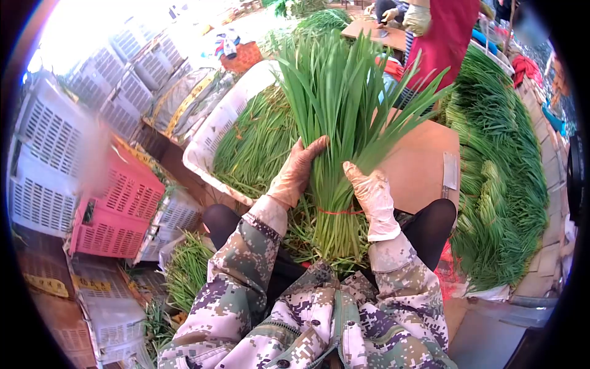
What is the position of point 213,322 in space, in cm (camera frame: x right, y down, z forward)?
(-10.9, 19.1, 18.1)

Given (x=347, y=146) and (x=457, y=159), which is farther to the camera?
(x=457, y=159)

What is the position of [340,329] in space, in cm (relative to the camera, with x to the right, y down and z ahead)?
(6.6, 21.9, 20.6)

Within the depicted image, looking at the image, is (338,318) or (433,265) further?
(433,265)

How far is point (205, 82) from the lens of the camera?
84.1cm

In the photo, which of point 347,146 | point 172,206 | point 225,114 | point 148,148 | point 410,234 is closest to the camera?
point 347,146

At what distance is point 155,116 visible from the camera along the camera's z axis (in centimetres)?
87.7

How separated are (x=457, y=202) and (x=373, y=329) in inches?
20.83

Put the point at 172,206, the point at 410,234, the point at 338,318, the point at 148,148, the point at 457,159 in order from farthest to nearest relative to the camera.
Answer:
the point at 148,148
the point at 172,206
the point at 457,159
the point at 410,234
the point at 338,318

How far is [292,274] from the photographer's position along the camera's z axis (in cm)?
47.0

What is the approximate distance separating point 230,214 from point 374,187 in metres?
0.353

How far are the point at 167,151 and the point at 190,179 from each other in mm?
365

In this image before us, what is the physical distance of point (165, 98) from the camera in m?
0.892

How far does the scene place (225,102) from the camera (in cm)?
81.5

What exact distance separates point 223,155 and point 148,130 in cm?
86.3

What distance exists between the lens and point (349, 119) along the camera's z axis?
1.006 ft

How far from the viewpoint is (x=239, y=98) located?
87.9 centimetres

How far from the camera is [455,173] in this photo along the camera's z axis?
1.703ft

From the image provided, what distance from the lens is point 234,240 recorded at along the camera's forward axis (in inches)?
12.80

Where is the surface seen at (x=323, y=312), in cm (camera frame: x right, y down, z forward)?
(4.6, 21.8, 25.2)

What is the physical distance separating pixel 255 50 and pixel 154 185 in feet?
4.430

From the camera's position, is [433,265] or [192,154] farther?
[192,154]

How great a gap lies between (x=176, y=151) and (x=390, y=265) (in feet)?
4.444
